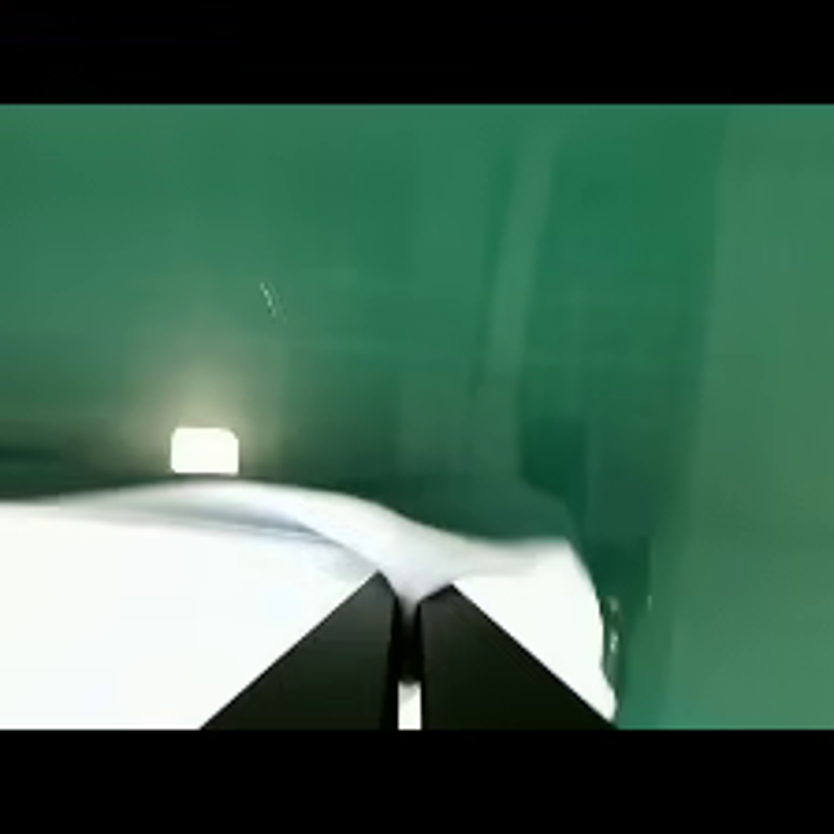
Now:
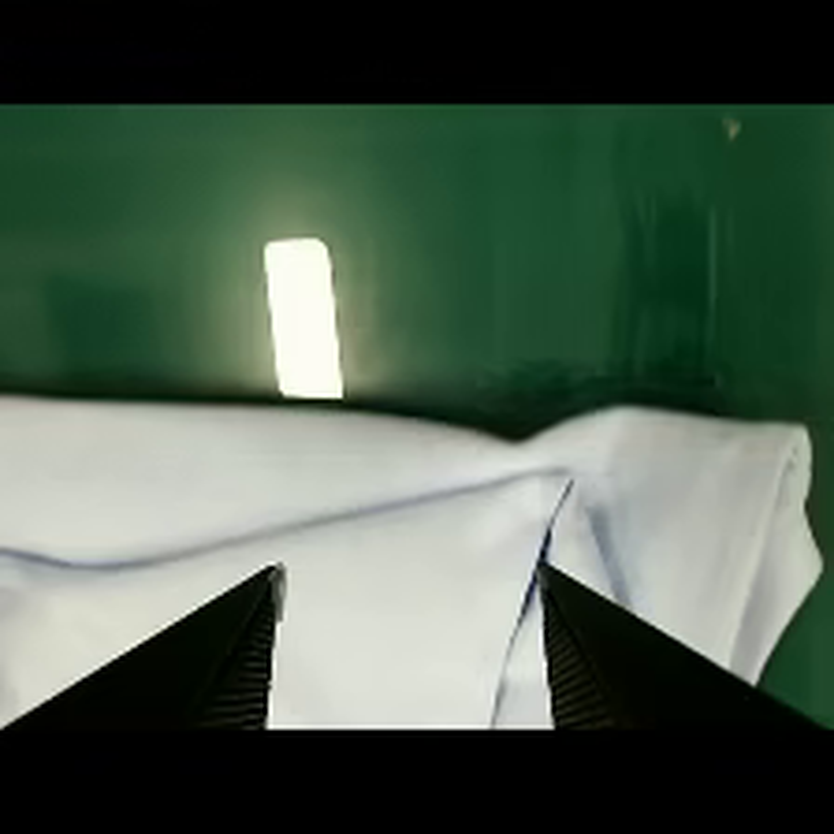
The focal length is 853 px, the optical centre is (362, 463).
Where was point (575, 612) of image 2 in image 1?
on the gripper
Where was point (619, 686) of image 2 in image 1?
on the gripper
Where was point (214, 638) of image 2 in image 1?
on the gripper
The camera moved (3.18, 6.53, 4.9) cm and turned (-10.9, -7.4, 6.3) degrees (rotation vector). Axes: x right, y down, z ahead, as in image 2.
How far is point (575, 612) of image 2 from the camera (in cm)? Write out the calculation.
Same point in image 1: it moves with the camera, so can't triangulate
Depth by eye ≈ 15.2 cm
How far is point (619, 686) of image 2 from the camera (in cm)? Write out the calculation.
Same point in image 1: it moves with the camera, so can't triangulate
Depth by eye ≈ 13.1 cm
